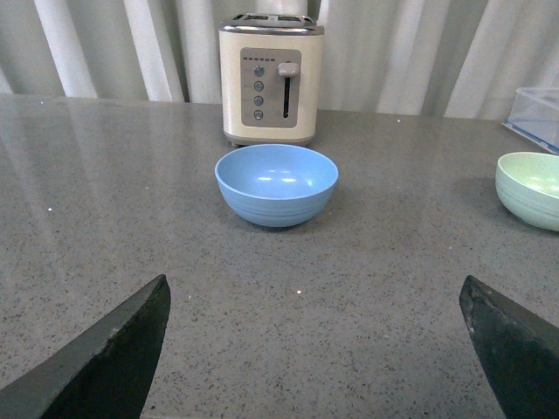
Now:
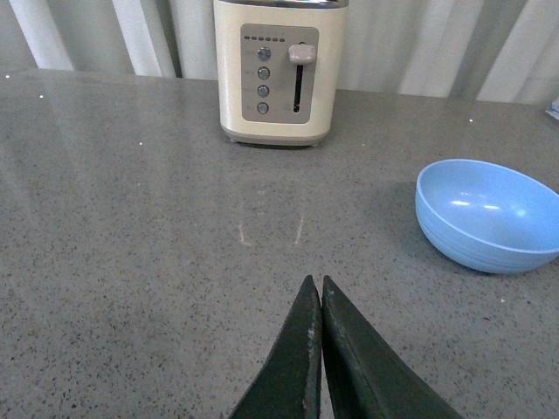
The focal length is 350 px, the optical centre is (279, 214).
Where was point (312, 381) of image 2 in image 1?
on the gripper
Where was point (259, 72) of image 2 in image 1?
[255, 85]
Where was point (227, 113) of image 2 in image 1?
[229, 121]
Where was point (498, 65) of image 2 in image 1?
[458, 87]
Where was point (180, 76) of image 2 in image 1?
[188, 101]
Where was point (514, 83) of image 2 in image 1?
[474, 102]
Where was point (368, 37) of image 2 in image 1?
[347, 65]
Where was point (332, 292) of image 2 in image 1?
on the gripper
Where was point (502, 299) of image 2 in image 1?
[448, 245]
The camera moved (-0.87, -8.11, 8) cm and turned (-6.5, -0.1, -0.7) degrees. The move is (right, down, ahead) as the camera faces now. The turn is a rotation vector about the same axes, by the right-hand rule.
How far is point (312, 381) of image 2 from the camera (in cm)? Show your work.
Same point in image 1: it moves with the camera, so can't triangulate
Depth by eye ~ 6.2 cm
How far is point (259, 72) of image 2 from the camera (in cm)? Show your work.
Same point in image 1: (255, 85)
Lens distortion: small
Without the rotation = (255, 85) rotated by (6.5, 0.1, 0.7) degrees = (256, 37)
Disparity in y = 37 - 72 = -35 px
Pixels from centre = 37 - 214 = -177 px
Depth = (focal length * move down - pixels from centre * move ahead) / disparity = (350 * (-8.11) - (-177) * 8) / (-35) = (-2838.5 - (-1416)) / (-35) = -1422.5 / (-35) = 40.6 cm
